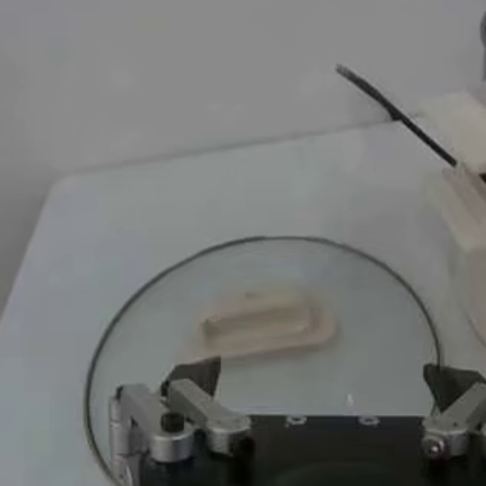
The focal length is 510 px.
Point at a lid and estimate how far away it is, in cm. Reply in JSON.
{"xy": [265, 334], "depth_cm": 39.1}
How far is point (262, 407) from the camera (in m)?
0.376
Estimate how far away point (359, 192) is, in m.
0.562
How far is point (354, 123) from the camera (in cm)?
66.3
